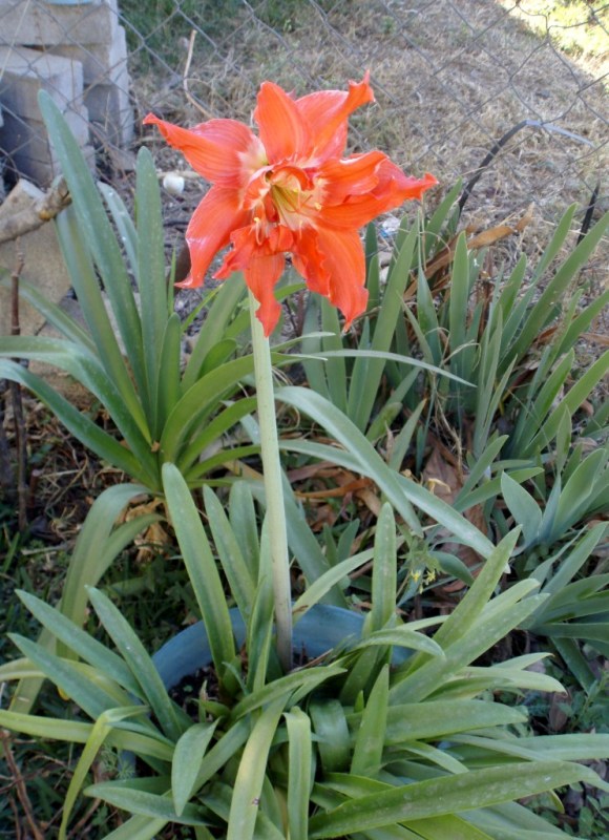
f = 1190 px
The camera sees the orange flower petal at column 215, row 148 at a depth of 0.9 metres.
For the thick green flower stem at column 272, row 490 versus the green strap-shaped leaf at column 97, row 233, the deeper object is the green strap-shaped leaf.
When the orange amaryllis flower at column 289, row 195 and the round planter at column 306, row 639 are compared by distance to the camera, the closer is the orange amaryllis flower.
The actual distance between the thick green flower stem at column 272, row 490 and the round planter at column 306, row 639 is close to 0.3 metres.
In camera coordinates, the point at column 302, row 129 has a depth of 0.9 metres.
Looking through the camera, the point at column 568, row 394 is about 1.6 metres away.
